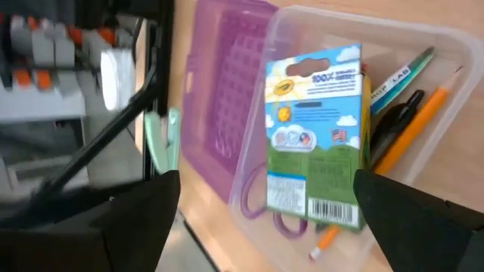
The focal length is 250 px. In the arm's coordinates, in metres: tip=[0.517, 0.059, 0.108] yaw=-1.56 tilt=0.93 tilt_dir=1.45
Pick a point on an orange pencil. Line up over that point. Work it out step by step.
Orange pencil: pixel (425, 115)
Spot straight below the gripper: (348, 151)
Gap right in the image ≈ 0.025 m
Gap up in the image ≈ 0.022 m
Image right, in the arm's axes = (cos(yaw), sin(yaw)) = (cos(-1.56), sin(-1.56)) = (0.011, -1.000)
Image up, in the arm's axes = (-sin(yaw), cos(yaw)) = (1.000, 0.011)
Move = gap right · image right + gap up · image up = 0.025 · (0.011, -1.000) + 0.022 · (1.000, 0.011) = (0.022, -0.025) m
Goal = tip + move = (0.517, 0.059) + (0.022, -0.025) = (0.539, 0.034) m
Distance to move = √(0.022² + (-0.025)²) = 0.033 m
Already lined up (within 0.02 m)? 0.033 ≥ 0.02, so no
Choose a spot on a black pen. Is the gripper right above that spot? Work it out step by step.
Black pen: pixel (393, 113)
Spot straight below the gripper: (348, 151)
Gap right in the image ≈ 0.008 m
Gap up in the image ≈ 0.021 m
Image right, in the arm's axes = (cos(yaw), sin(yaw)) = (cos(-1.56), sin(-1.56)) = (0.011, -1.000)
Image up, in the arm's axes = (-sin(yaw), cos(yaw)) = (1.000, 0.011)
Move = gap right · image right + gap up · image up = 0.008 · (0.011, -1.000) + 0.021 · (1.000, 0.011) = (0.021, -0.008) m
Goal = tip + move = (0.517, 0.059) + (0.021, -0.008) = (0.538, 0.051) m
Distance to move = √(0.021² + (-0.008)²) = 0.022 m
Lined up (within 0.02 m)? 0.022 ≥ 0.02, so no
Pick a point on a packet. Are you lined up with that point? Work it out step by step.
Packet: pixel (318, 136)
Spot straight below the gripper: (348, 151)
Gap right in the image ≈ -0.020 m
Gap up in the image ≈ 0.005 m
Image right, in the arm's axes = (cos(yaw), sin(yaw)) = (cos(-1.56), sin(-1.56)) = (0.011, -1.000)
Image up, in the arm's axes = (-sin(yaw), cos(yaw)) = (1.000, 0.011)
Move = gap right · image right + gap up · image up = -0.020 · (0.011, -1.000) + 0.005 · (1.000, 0.011) = (0.005, 0.020) m
Goal = tip + move = (0.517, 0.059) + (0.005, 0.020) = (0.522, 0.079) m
Distance to move = √(0.005² + 0.020²) = 0.021 m
Lined up (within 0.02 m)? 0.021 ≥ 0.02, so no
